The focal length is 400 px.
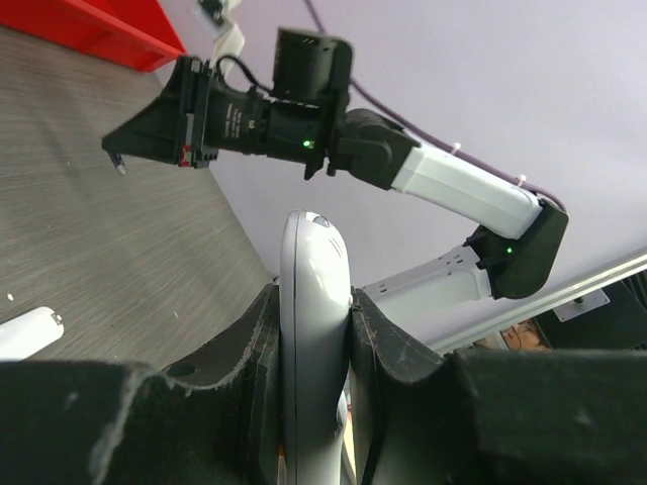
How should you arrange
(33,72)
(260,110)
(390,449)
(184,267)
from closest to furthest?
(390,449) < (260,110) < (33,72) < (184,267)

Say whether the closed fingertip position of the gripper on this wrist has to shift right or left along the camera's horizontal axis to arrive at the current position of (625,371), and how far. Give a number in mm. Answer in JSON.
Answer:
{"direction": "right", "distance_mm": 29}

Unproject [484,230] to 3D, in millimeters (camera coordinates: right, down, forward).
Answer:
(203, -17, 501)

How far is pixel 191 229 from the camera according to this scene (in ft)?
1.91

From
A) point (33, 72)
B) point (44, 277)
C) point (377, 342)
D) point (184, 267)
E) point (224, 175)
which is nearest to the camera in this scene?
point (377, 342)

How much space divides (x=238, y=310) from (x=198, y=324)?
120 millimetres

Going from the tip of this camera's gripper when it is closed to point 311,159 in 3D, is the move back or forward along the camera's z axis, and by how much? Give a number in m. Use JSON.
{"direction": "forward", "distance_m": 0.235}

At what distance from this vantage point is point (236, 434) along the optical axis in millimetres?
59

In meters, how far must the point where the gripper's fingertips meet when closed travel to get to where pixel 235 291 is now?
0.50

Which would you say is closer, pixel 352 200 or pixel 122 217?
pixel 122 217

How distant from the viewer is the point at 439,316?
2.828 ft

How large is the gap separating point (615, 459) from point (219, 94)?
379mm

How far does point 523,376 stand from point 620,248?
95.3 cm

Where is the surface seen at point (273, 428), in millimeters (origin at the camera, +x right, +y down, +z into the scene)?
(-13, 48, 102)

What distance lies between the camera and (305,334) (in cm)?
10.3

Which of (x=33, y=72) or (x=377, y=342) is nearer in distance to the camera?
(x=377, y=342)

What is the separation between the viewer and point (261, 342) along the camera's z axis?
91 mm

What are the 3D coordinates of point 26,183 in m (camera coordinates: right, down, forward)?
(-0.257, -0.053, 0.338)

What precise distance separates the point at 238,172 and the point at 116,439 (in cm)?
79.5

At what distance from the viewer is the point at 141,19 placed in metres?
0.66

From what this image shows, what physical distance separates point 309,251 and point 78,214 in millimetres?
361

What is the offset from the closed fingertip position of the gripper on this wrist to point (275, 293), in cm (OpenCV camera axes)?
(-1.3, -0.2, -1.7)

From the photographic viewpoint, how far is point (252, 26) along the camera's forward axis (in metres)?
0.73

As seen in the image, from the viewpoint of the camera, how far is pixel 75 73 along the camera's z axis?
1.579ft

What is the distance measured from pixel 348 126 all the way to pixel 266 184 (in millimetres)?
449

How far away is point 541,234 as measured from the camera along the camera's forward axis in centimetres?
44.0
